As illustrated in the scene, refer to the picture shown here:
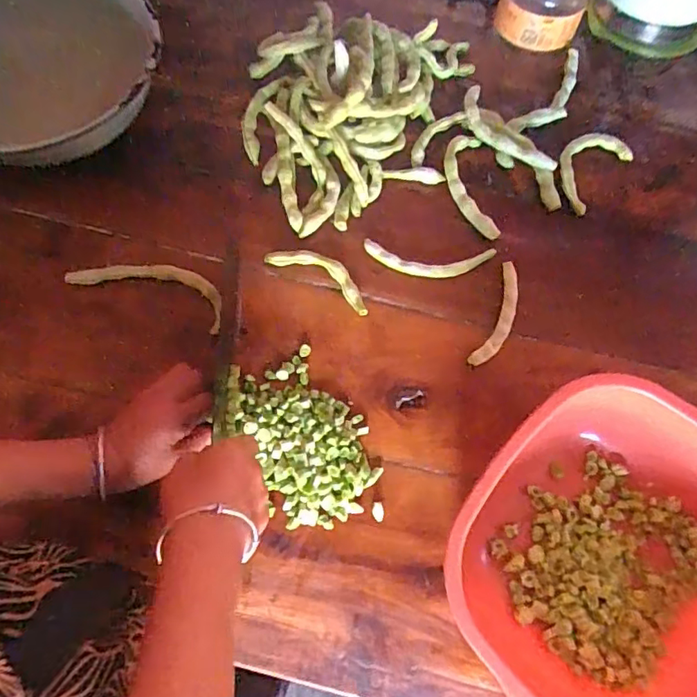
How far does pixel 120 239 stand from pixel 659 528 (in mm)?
631

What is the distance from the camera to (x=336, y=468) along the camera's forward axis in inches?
20.81

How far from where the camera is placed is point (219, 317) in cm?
57.5

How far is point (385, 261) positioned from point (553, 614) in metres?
0.37

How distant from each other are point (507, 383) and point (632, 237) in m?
0.23

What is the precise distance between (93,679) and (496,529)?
348mm

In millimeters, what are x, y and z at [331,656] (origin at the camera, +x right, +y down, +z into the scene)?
(-14, 272, 497)

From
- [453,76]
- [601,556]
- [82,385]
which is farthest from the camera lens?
[453,76]

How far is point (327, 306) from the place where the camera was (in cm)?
58.3

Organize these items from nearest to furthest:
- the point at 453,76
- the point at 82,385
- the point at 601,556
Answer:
the point at 601,556, the point at 82,385, the point at 453,76

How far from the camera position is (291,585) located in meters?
0.51

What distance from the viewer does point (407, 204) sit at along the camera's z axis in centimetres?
61.8

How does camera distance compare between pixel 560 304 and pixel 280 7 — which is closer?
pixel 560 304

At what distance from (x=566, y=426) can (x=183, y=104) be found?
1.882 feet

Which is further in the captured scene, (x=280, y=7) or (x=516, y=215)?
(x=280, y=7)

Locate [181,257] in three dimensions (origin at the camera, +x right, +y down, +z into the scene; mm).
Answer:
(-182, -100, 605)

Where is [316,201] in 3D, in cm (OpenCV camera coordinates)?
(-3.5, -16.4, 60.8)

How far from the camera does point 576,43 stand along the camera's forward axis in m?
0.70

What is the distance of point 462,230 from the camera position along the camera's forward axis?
599 mm

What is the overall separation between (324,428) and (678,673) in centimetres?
38.0

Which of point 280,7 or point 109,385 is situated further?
point 280,7

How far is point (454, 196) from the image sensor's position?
61.1cm

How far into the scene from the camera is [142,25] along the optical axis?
632 mm
